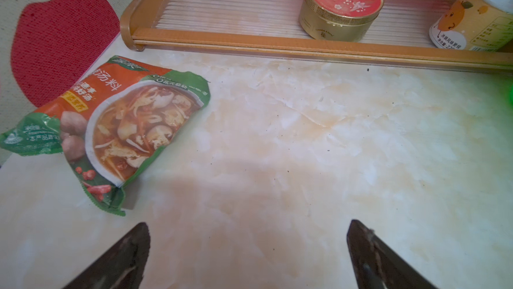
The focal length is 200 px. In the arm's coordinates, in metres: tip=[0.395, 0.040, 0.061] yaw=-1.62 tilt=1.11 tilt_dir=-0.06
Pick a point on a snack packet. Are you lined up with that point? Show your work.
Snack packet: at (111, 122)
Going straight down, the gripper lands at: (243, 244)
Gap right in the picture ≈ -0.111 m
Gap up in the picture ≈ 0.080 m
Picture right, in the arm's axes = (cos(yaw), sin(yaw)) = (cos(-1.62), sin(-1.62)) = (-0.049, -0.999)
Picture up, in the arm's axes = (-sin(yaw), cos(yaw)) = (0.999, -0.049)
Move = gap right × picture right + gap up × picture up = -0.111 × (-0.049, -0.999) + 0.080 × (0.999, -0.049) = (0.085, 0.107) m
New position = tip + move = (0.395, 0.040) + (0.085, 0.107) = (0.480, 0.147) m
Length of the move = √(0.085² + 0.107²) = 0.137 m
Lined up (within 0.02 m)? 0.137 ≥ 0.02, so no
